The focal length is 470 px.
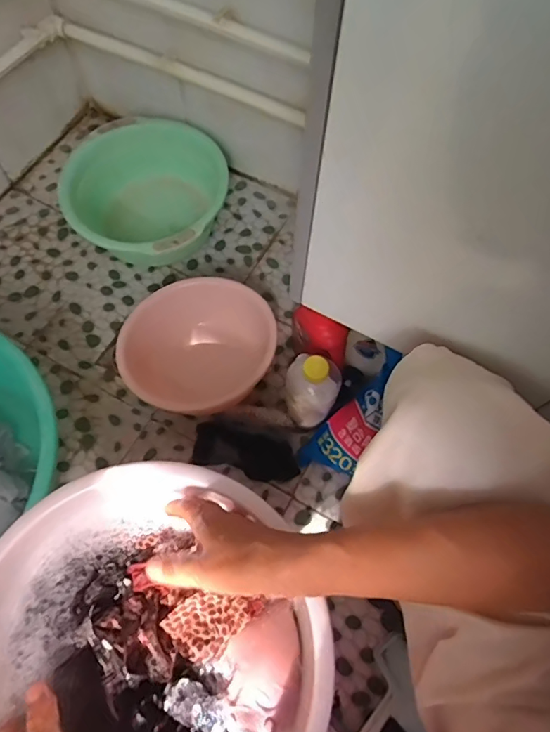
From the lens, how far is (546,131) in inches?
8.60

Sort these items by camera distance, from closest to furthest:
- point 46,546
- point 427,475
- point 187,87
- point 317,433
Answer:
point 427,475, point 46,546, point 317,433, point 187,87

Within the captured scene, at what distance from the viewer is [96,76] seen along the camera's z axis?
1.001 metres

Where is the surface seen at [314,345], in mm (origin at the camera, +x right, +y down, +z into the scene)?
(65, -33, 768)

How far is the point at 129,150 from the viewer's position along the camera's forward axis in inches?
37.23

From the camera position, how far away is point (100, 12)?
83.1 centimetres

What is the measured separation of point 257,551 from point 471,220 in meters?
0.290

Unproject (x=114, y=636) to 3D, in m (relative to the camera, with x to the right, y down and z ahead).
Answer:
(-0.144, 0.244, 0.423)

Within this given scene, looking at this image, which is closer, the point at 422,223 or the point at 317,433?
the point at 422,223

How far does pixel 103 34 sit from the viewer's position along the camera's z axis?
863 millimetres

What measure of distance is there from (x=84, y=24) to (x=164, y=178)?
290 millimetres

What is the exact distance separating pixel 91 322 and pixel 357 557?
2.434ft

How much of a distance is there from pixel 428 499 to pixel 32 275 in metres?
0.885

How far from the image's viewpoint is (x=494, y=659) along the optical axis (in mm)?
404

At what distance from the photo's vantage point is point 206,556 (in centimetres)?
38.1

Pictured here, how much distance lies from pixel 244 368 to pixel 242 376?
0.016 metres

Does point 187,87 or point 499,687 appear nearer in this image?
point 499,687

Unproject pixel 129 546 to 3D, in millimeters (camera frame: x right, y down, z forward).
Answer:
(-151, 188, 488)

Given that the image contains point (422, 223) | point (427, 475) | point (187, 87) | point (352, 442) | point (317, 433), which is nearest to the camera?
point (422, 223)

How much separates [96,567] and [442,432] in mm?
360

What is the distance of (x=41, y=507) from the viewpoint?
45.0 cm

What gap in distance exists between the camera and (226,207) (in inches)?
40.12

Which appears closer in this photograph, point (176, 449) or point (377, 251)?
point (377, 251)
